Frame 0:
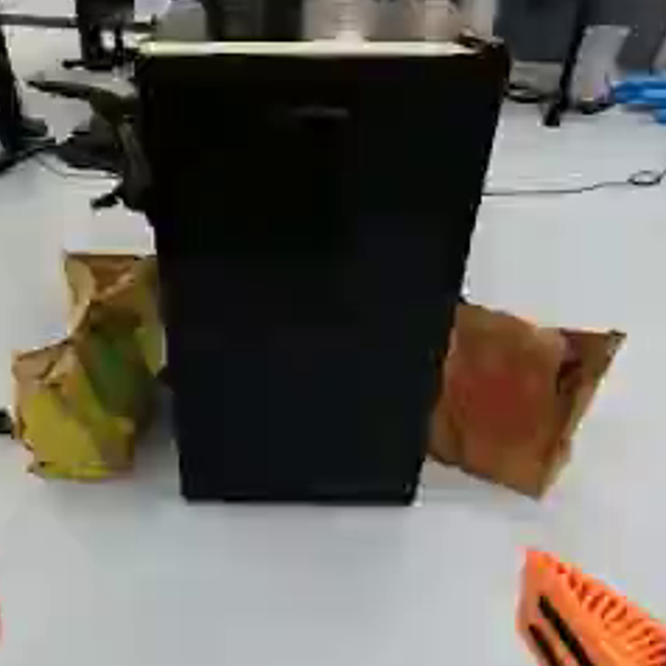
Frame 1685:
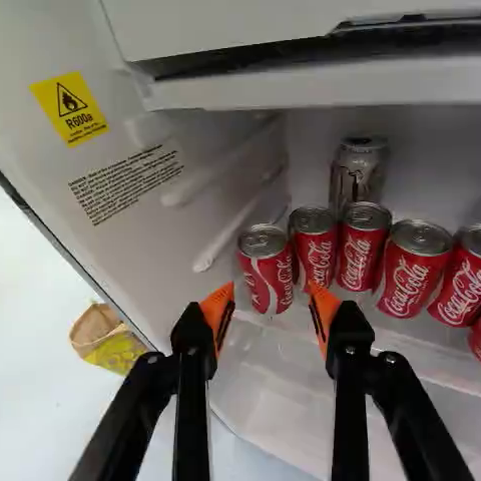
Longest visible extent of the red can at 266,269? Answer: 0.4 ft.
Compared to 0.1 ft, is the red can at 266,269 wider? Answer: Yes.
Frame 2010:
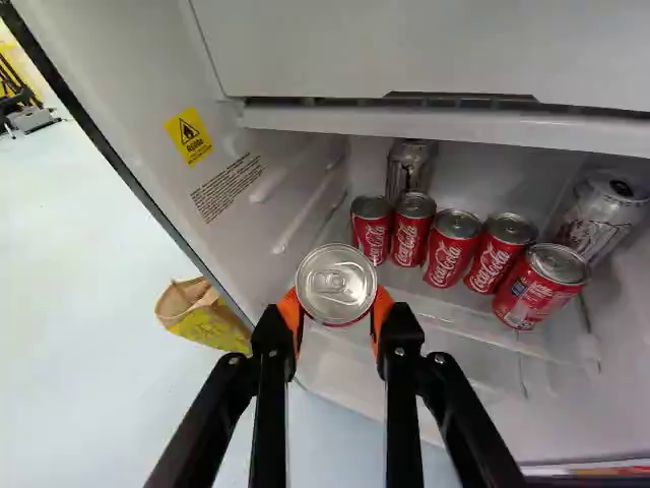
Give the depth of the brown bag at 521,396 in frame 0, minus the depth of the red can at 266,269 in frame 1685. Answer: 3.5 ft.
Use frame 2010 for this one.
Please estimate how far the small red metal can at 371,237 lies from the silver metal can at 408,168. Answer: 0.4 ft.
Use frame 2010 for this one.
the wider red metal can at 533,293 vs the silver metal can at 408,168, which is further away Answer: The silver metal can.
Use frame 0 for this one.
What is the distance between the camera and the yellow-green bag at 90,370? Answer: 4.4 ft.
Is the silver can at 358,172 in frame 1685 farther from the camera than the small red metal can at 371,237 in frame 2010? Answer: No.
